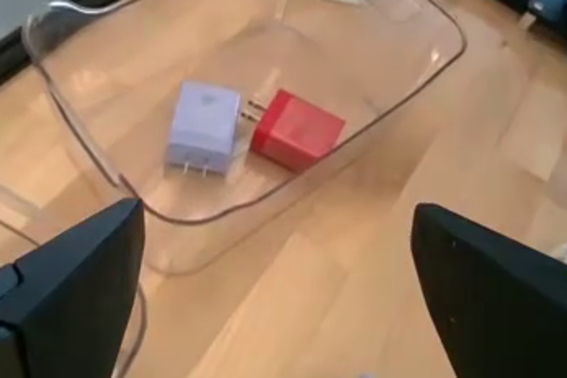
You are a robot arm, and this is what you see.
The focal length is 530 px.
Prompt: From the camera's view, does putting your hand on the right side of the small red rectangular plastic block at (299, 128) and pushing move the small red rectangular plastic block at (299, 128) toward the lilac plug adapter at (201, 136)?
Response: yes

Prompt: Splitting the image with a vertical line between the lilac plug adapter and the small red rectangular plastic block at (299, 128), is the lilac plug adapter in the right or left part?
Response: left

